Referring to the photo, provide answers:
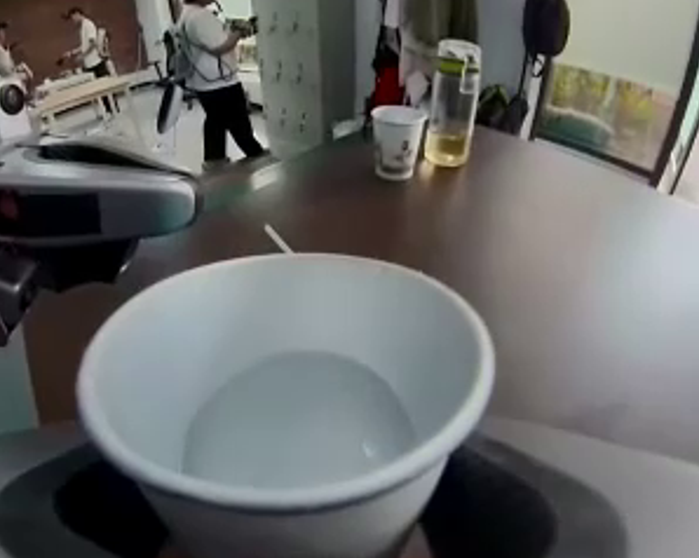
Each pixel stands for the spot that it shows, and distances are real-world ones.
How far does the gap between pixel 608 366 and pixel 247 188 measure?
45.7cm

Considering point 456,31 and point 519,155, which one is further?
point 456,31

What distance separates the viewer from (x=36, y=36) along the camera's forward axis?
3.81m

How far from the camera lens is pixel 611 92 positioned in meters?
1.91

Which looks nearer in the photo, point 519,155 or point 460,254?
point 460,254

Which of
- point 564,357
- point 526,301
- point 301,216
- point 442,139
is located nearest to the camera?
point 564,357

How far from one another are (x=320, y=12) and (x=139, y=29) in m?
5.47

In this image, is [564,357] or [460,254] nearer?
[564,357]

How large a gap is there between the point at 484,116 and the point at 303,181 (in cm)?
204.9

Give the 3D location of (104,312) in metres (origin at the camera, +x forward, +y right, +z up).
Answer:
(0.287, -0.230, -0.038)

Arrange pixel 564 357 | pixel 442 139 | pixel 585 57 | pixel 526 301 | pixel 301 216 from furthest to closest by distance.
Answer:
pixel 585 57 → pixel 442 139 → pixel 301 216 → pixel 526 301 → pixel 564 357

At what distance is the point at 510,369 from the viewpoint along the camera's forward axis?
265 millimetres

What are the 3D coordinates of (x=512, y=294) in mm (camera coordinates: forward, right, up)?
(326, 154, -16)

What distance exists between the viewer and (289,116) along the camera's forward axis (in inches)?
127.24

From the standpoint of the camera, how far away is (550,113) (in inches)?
89.91

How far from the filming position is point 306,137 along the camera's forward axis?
3.23m

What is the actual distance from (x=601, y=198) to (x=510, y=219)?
7.52 inches

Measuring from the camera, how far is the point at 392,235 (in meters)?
0.39

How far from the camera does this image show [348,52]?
8.889 feet

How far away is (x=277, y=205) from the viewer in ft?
1.43

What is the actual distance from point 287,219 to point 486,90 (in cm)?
215.3

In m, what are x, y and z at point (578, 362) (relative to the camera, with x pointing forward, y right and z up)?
(0.269, 0.187, -0.071)

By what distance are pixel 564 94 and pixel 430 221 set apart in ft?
8.35
